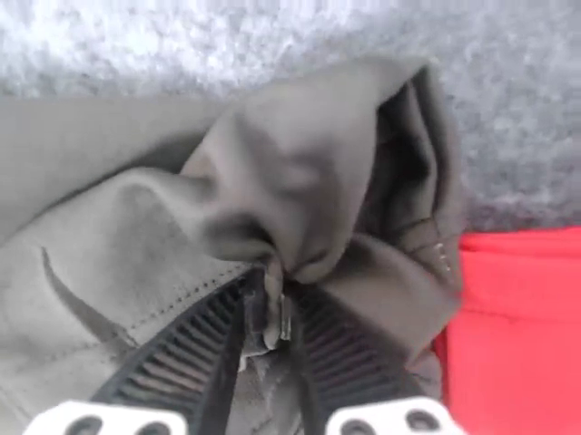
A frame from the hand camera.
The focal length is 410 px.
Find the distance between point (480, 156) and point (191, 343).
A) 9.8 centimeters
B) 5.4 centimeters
A) 9.8 centimeters
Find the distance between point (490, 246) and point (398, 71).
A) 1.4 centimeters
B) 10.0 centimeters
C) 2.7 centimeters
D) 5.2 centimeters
D) 5.2 centimeters
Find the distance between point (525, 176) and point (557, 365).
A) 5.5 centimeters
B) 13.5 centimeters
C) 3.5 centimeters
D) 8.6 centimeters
A) 5.5 centimeters
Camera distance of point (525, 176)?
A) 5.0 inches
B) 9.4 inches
A) 5.0 inches
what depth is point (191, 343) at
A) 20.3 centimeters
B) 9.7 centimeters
B) 9.7 centimeters
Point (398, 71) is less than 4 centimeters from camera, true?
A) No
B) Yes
A) No
